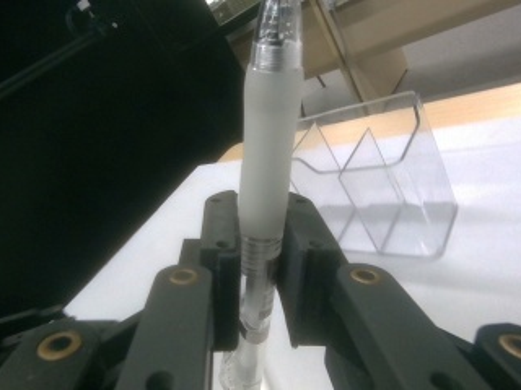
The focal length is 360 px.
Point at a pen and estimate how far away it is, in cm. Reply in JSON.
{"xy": [274, 82], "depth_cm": 6.9}
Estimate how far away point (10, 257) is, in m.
1.17
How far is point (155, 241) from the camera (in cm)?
52.5
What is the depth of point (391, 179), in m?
0.22
